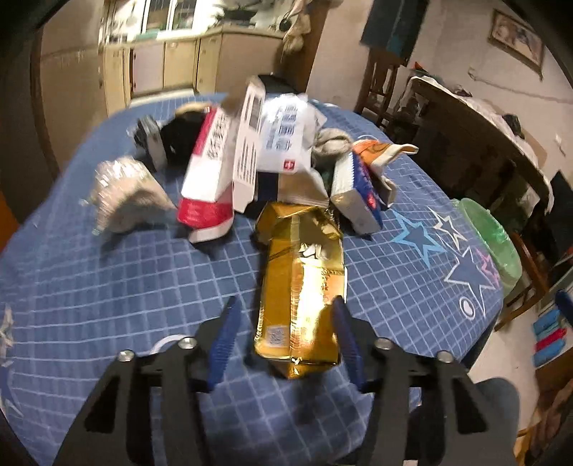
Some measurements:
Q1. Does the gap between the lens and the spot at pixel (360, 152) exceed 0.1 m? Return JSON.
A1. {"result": true}

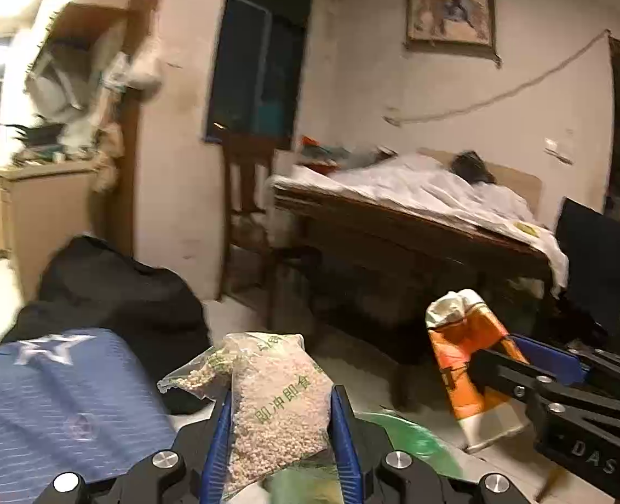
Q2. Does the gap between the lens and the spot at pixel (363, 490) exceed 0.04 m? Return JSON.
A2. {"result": true}

